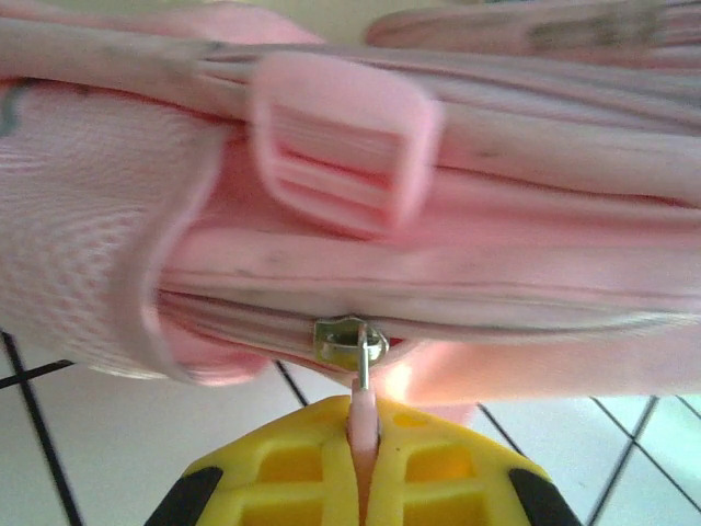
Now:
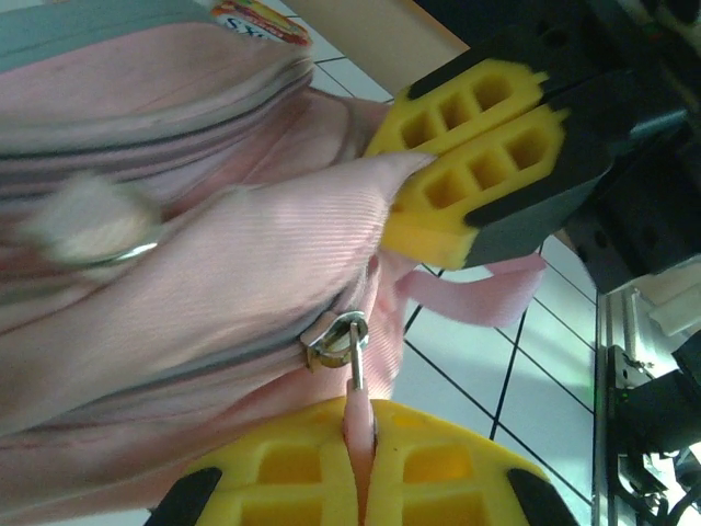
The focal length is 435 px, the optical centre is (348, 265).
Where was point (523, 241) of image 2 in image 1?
out of view
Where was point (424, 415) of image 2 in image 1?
on the gripper
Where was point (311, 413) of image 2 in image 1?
on the gripper
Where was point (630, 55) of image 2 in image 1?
out of view
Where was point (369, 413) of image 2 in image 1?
on the gripper
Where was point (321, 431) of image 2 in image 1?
on the gripper
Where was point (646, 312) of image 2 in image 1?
out of view
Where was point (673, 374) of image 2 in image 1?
out of view
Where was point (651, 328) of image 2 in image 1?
out of view
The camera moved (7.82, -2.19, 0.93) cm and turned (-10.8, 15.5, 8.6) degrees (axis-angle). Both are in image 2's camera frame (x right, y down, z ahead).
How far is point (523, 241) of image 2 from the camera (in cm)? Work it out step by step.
In image 1: out of view, so can't triangulate
Depth ~ 13.8 cm
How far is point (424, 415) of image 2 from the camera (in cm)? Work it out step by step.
In image 1: it moves with the camera, so can't triangulate
Depth ~ 8.2 cm
